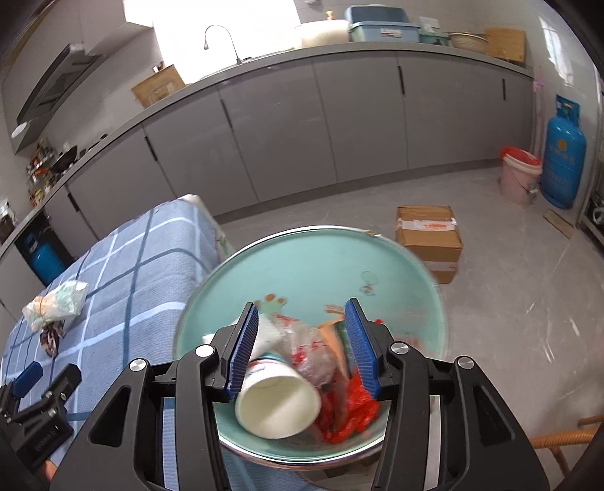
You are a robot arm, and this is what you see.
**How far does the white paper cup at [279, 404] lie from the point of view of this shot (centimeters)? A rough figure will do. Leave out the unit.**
15

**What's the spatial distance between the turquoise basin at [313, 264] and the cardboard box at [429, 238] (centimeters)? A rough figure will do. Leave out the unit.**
52

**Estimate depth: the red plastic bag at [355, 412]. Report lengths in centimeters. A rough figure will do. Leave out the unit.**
20

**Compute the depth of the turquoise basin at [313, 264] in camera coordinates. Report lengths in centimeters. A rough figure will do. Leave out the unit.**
26

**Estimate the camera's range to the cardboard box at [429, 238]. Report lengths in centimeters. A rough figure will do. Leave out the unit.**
62

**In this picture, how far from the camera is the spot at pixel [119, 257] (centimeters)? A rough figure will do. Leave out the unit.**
32

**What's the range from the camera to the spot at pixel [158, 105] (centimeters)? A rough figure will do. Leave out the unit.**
79

